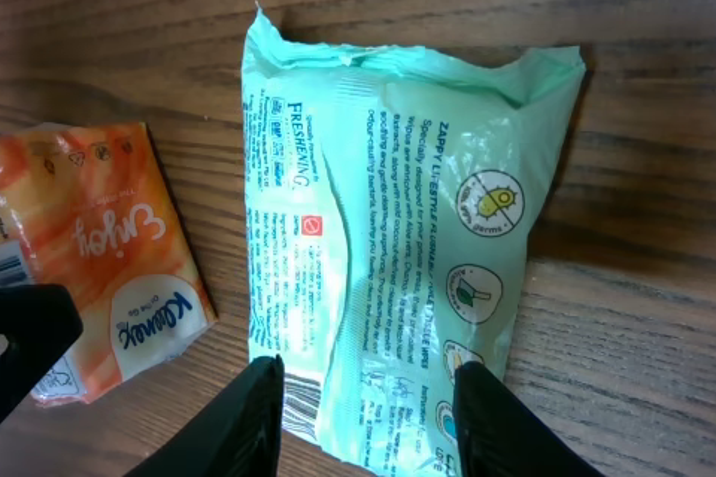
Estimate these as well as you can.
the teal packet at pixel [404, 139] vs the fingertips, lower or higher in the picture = Higher.
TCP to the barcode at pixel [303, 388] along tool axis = 0.03 meters.
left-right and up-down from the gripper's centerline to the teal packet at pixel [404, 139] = Right 0.01 meters / up 0.04 meters.
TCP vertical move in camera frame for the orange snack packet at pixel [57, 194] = Up.
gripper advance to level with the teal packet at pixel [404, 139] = 0.02 meters.
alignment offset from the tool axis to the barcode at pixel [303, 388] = Left 0.02 meters / down 0.03 meters.
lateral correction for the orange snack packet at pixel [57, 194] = Left.
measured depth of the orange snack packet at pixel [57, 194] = 0.13 meters.
